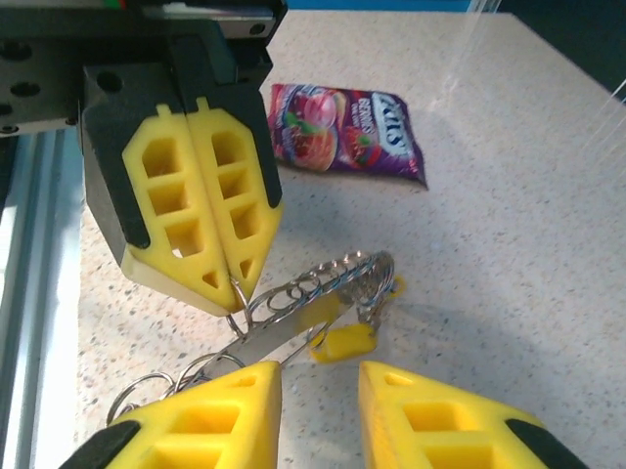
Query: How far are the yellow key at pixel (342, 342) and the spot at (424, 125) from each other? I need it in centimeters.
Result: Approx. 29.9 cm.
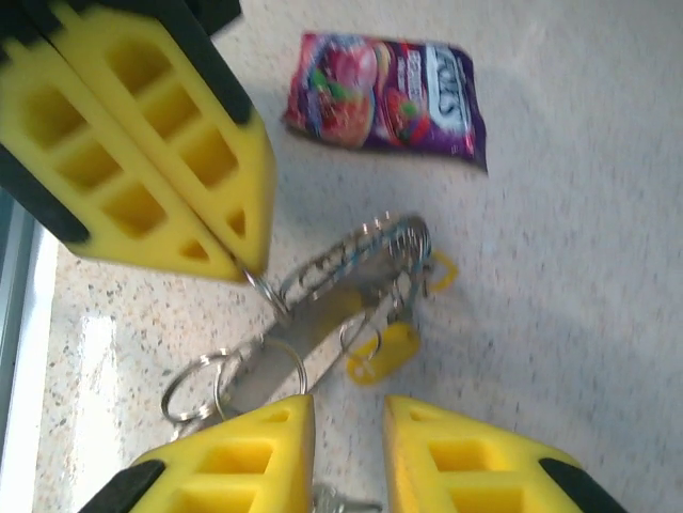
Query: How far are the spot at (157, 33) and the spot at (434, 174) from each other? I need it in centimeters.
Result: Approx. 26.3 cm.
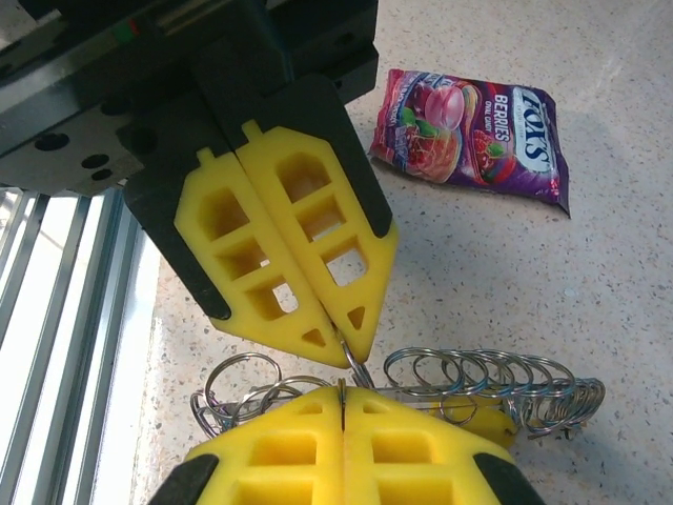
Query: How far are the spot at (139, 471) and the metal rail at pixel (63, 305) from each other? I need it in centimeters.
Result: Approx. 11.7 cm.
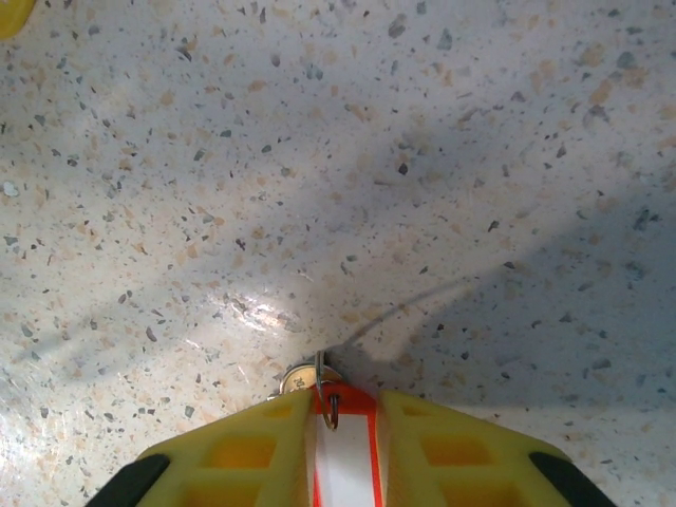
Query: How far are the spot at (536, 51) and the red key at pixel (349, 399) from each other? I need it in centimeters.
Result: Approx. 8.3 cm.
